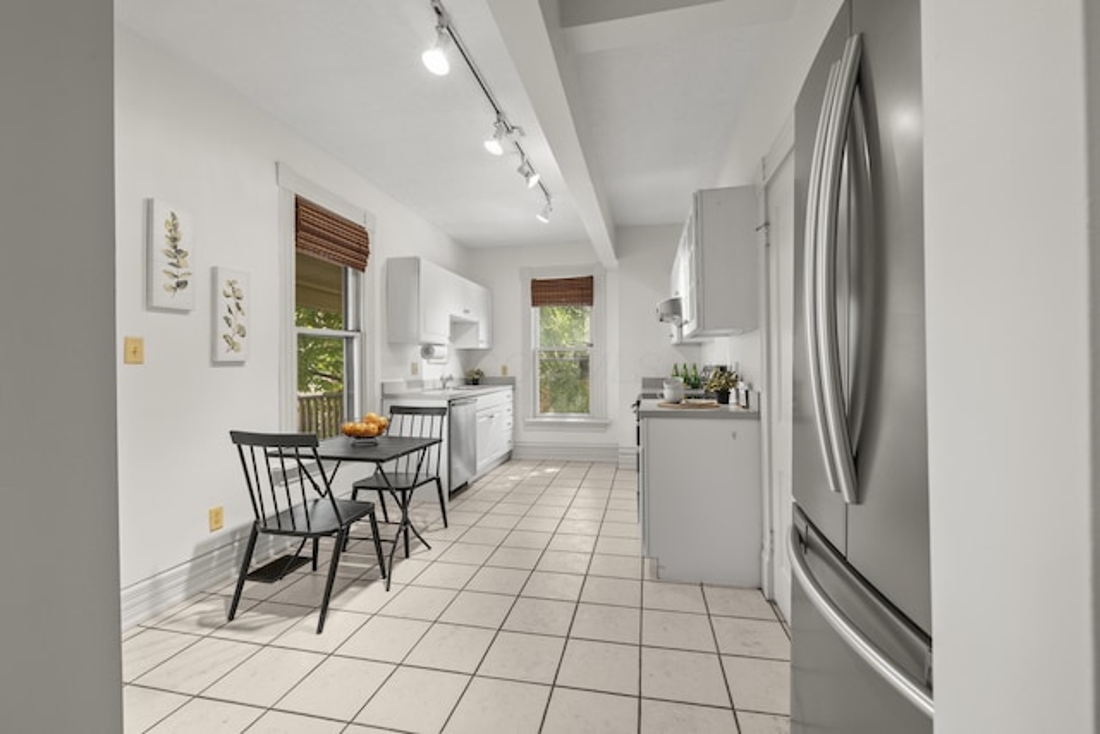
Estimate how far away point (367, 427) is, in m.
2.869
